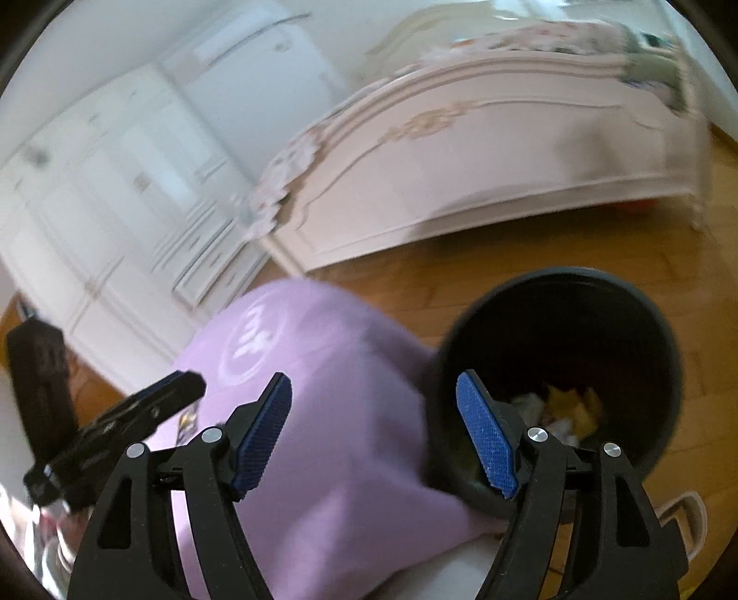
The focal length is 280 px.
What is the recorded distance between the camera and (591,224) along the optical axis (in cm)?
79.8

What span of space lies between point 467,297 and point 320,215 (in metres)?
0.67

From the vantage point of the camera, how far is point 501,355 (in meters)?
0.36

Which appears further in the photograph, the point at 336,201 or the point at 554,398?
the point at 336,201

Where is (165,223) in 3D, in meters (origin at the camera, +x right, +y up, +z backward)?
(-1.643, 0.677, -1.769)

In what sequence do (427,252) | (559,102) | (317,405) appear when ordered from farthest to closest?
(427,252)
(559,102)
(317,405)

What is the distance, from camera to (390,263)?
1.36 m

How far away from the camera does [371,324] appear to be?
0.884ft

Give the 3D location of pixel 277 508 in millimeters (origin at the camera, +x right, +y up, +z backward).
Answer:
(-65, -139, -155)

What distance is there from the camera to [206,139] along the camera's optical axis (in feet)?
6.64

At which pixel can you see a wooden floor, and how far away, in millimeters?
(415,286), 1145 millimeters

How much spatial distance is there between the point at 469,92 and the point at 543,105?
210mm

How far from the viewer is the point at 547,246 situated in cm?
86.9

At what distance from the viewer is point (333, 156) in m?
0.87

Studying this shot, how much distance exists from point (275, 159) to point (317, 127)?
0.23 metres

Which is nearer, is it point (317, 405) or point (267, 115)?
point (317, 405)

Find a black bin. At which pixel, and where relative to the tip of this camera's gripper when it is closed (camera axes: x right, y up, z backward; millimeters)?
[567, 295], offset (238, 52, -158)

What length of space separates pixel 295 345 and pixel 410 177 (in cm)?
78.7

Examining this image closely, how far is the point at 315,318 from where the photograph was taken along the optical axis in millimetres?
289
